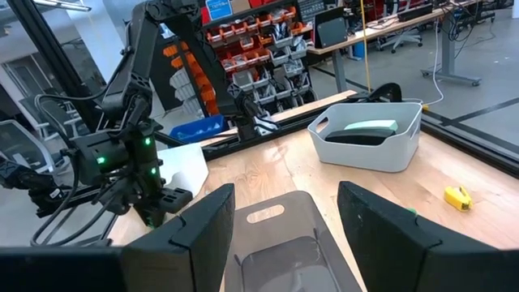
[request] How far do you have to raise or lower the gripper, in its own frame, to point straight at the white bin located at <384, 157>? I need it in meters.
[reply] 0.128 m down.
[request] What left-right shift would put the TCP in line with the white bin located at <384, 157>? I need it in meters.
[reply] 0.214 m right.
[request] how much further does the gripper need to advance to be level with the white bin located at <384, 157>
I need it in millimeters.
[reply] 343 mm.
